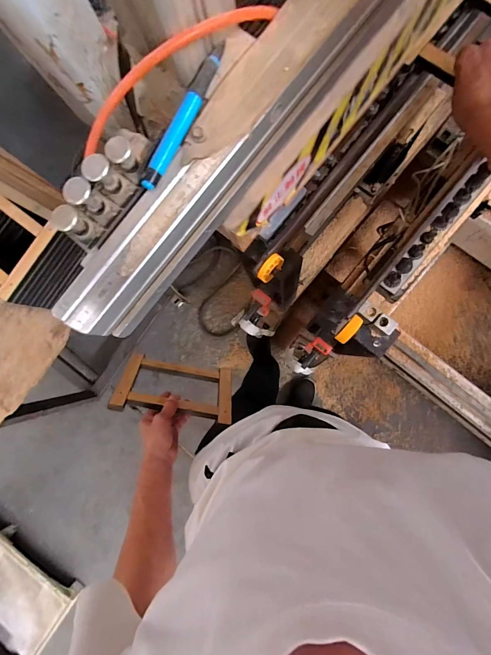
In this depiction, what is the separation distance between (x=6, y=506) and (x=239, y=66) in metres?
2.380

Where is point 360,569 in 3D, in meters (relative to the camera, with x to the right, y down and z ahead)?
(0.066, 0.139, 0.181)

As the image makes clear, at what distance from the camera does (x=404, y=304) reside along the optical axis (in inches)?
56.60

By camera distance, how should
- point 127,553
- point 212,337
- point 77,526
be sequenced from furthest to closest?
1. point 77,526
2. point 212,337
3. point 127,553

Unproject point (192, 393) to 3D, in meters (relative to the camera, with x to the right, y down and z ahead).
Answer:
(-0.258, 0.321, 1.534)

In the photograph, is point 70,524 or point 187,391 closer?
point 187,391

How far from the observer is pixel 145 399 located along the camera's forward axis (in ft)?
2.096

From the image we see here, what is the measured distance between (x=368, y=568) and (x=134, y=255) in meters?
0.263

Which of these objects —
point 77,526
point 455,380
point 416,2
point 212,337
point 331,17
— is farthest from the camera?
point 77,526

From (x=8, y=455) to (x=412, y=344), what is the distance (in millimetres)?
2204

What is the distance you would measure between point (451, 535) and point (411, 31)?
0.550 m

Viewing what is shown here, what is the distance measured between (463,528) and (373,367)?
1.319 meters

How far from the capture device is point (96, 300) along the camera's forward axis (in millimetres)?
258

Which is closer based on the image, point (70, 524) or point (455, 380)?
point (455, 380)

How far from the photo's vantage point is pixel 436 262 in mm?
1442

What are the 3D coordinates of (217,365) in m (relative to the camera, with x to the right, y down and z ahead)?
(-0.136, 0.182, 1.531)

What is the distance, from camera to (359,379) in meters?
1.437

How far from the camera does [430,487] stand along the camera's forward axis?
232 mm

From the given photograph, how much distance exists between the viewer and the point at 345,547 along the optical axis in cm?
19.8

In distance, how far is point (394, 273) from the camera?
0.572 metres

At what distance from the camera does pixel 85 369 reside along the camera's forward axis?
1.590 metres

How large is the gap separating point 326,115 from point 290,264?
24.2cm
